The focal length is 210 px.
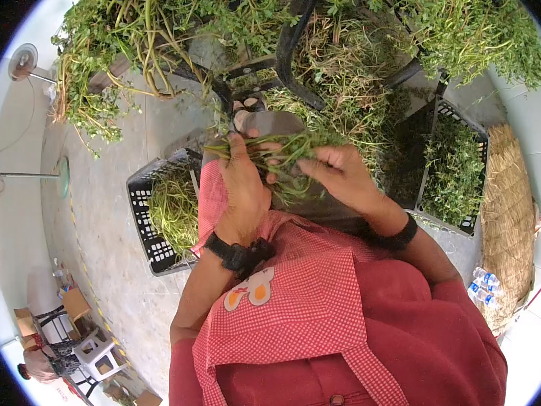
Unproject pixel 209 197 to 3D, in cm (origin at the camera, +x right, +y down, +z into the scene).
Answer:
(-12.5, -1.1, 41.2)

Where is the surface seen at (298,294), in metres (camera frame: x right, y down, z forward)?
(0.028, 0.092, 0.195)

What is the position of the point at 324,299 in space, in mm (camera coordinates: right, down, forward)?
(52, 95, 185)

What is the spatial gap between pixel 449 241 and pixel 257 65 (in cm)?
122.3

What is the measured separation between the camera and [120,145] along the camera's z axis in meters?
1.120

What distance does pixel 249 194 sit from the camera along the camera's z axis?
253mm

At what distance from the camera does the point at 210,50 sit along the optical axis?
3.362 ft

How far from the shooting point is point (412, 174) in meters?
0.679

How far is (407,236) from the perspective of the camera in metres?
0.240

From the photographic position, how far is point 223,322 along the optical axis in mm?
189

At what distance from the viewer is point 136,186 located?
81.2 cm

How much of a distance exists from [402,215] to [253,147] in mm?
227

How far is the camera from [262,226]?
1.134 feet

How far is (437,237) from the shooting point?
2.758 ft
